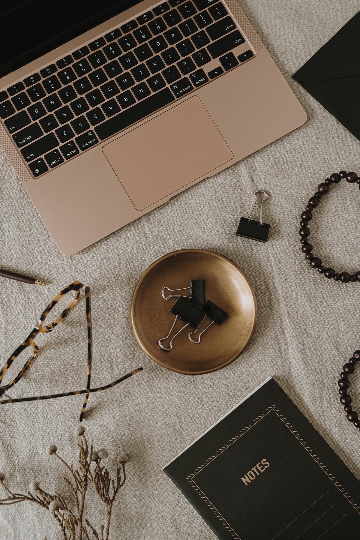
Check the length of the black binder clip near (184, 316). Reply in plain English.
Approximately 5.8 centimeters.
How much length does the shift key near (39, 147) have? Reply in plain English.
I'd say 4.1 centimeters.
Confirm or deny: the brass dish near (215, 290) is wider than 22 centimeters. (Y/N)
N
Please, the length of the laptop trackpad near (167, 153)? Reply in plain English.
Around 12.1 centimeters, longest side.
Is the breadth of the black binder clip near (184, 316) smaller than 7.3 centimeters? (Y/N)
Y
